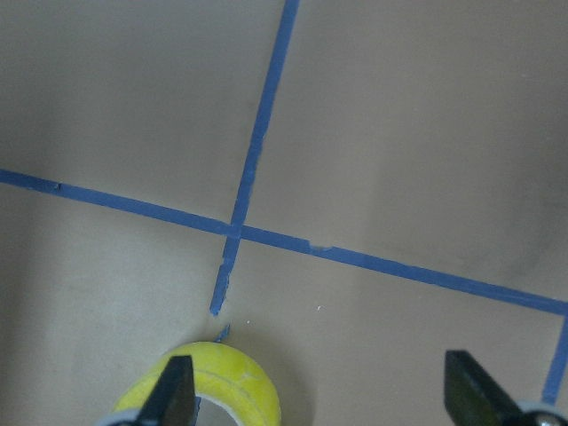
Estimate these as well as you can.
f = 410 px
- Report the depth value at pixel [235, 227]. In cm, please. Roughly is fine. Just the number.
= 33
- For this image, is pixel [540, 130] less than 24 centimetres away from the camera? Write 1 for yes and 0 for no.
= 0
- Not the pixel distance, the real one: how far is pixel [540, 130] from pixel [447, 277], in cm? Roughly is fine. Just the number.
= 13
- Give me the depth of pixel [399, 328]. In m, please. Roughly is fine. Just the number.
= 0.33
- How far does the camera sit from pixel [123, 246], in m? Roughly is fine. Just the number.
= 0.34
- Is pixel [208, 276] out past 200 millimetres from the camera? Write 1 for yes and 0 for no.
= 1
